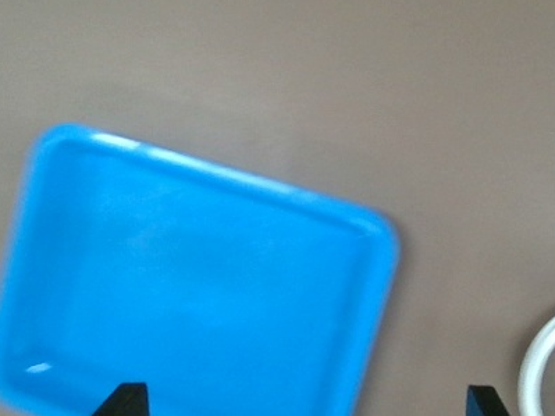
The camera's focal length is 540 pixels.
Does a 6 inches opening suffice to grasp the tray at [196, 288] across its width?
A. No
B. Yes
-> A. No
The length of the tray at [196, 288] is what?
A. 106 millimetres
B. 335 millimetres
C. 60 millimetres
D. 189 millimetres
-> B. 335 millimetres
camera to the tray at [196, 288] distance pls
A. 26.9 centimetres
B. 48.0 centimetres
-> B. 48.0 centimetres
